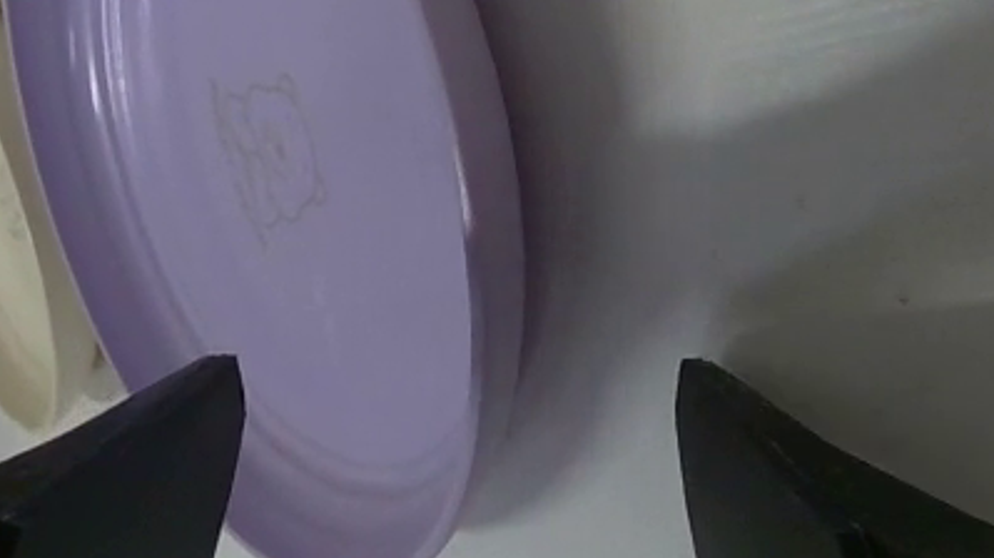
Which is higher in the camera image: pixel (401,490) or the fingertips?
The fingertips.
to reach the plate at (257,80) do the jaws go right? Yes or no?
No.
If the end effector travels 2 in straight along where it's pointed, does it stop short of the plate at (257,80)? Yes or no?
Yes.
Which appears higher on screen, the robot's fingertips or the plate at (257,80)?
The plate at (257,80).
